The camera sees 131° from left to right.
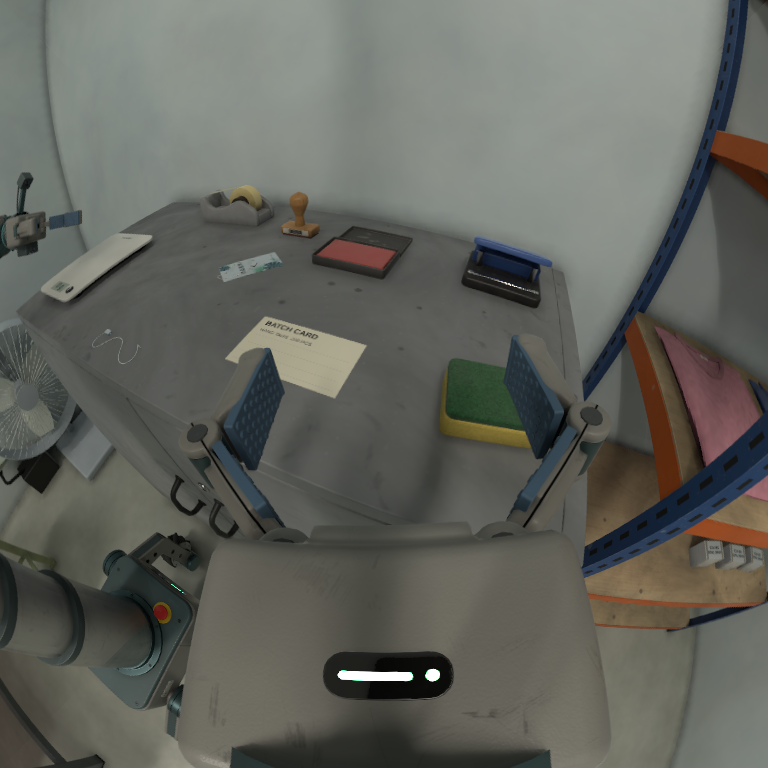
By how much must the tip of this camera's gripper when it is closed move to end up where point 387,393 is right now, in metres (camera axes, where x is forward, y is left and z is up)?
(0.167, 0.000, -0.017)

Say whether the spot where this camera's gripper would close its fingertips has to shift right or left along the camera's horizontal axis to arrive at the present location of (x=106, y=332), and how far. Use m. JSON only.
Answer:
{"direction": "left", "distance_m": 0.365}

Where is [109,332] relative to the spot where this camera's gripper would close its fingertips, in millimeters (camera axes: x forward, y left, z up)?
(193, 358, 58)

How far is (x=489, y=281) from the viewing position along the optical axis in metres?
0.428

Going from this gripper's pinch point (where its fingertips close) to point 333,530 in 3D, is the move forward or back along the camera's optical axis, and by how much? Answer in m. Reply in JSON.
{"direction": "back", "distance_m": 0.075}

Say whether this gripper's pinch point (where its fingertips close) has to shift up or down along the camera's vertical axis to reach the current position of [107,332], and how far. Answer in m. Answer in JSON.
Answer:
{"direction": "up", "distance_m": 0.058}

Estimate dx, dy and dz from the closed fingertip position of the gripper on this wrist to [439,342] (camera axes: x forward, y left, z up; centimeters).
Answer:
(22.0, -5.7, 3.6)

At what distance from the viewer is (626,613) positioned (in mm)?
729

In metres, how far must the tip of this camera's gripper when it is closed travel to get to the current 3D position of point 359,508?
0.149

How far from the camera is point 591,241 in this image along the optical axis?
1.522 ft

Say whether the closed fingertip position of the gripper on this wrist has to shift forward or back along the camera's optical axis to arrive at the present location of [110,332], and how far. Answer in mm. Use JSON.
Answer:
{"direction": "forward", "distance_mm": 194}

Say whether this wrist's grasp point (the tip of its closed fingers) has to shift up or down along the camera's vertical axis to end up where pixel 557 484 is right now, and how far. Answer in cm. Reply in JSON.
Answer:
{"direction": "down", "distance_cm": 3.6}

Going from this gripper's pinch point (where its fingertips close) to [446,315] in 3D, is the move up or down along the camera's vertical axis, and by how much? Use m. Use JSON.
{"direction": "up", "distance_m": 0.073}

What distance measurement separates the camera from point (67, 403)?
0.981 meters

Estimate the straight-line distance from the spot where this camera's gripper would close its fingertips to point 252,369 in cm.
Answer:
5.5

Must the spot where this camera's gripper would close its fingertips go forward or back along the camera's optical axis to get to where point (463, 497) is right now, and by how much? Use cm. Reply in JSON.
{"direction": "forward", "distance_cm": 10.5}

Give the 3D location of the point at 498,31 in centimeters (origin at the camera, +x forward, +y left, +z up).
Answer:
(27.3, -16.8, 51.6)
